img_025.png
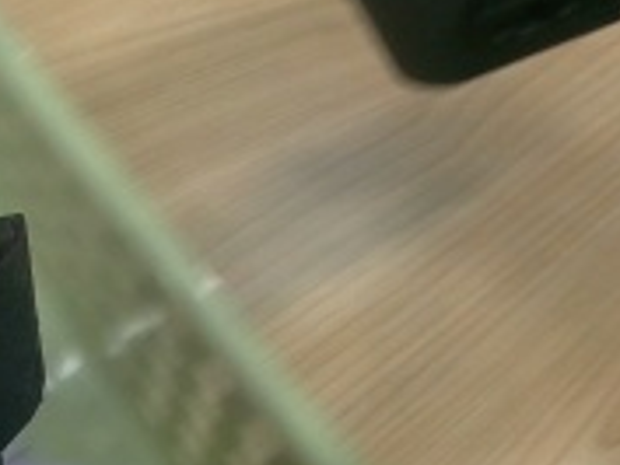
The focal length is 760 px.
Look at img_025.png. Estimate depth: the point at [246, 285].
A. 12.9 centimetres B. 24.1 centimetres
B
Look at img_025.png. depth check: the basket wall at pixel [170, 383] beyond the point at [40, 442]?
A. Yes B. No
B
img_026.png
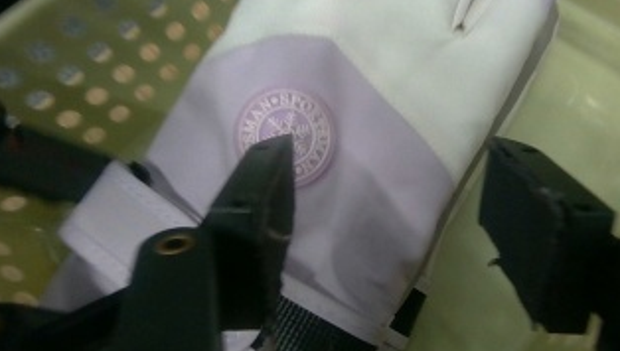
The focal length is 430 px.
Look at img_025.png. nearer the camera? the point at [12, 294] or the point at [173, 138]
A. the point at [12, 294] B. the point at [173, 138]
A
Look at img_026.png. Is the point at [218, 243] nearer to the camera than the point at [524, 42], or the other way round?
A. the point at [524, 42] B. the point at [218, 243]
B
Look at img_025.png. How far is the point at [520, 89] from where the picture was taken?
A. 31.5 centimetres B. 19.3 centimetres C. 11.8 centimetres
A
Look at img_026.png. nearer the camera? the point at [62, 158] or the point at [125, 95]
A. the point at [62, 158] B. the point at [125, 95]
A
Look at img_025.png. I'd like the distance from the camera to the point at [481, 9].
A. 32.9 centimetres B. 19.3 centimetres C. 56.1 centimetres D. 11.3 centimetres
D
